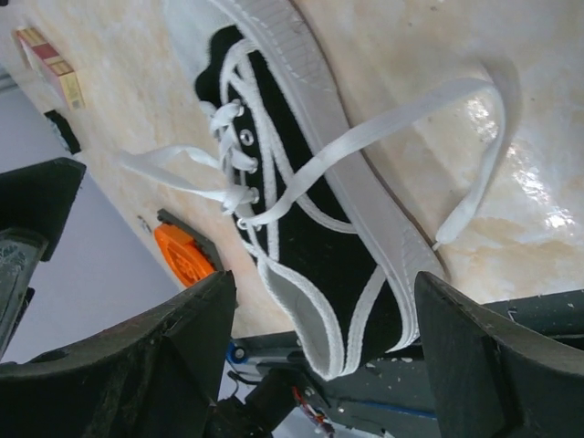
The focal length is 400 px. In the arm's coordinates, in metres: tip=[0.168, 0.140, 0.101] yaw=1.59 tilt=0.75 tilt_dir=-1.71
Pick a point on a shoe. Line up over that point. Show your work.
Shoe: at (336, 245)
Spot straight below the gripper: (448, 170)
Error right in the picture ~ -0.026 m
Error up in the picture ~ -0.031 m
Picture right, in the arm's axes = (cos(yaw), sin(yaw)) = (cos(1.59), sin(1.59)) = (-0.019, 1.000)
Picture up, in the arm's axes = (-sin(yaw), cos(yaw)) = (-1.000, -0.019)
Move = error right * picture right + error up * picture up = -0.026 * (-0.019, 1.000) + (-0.031) * (-1.000, -0.019) = (0.031, -0.025) m
Goal = tip + move = (0.168, 0.140) + (0.031, -0.025) = (0.199, 0.115) m
Length of the move = sqrt(0.031**2 + (-0.025)**2) = 0.040 m
Lined up to begin with (within 0.02 m)? 0.040 >= 0.02, so no
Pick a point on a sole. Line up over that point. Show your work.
Sole: at (268, 20)
Spot straight below the gripper: (448, 170)
Error right in the picture ~ -0.097 m
Error up in the picture ~ 0.057 m
Picture right, in the arm's axes = (cos(yaw), sin(yaw)) = (cos(1.59), sin(1.59)) = (-0.019, 1.000)
Picture up, in the arm's axes = (-sin(yaw), cos(yaw)) = (-1.000, -0.019)
Move = error right * picture right + error up * picture up = -0.097 * (-0.019, 1.000) + 0.057 * (-1.000, -0.019) = (-0.055, -0.098) m
Goal = tip + move = (0.168, 0.140) + (-0.055, -0.098) = (0.113, 0.042) m
Length of the move = sqrt((-0.055)**2 + (-0.098)**2) = 0.112 m
Lined up to begin with (within 0.02 m)? 0.112 >= 0.02, so no
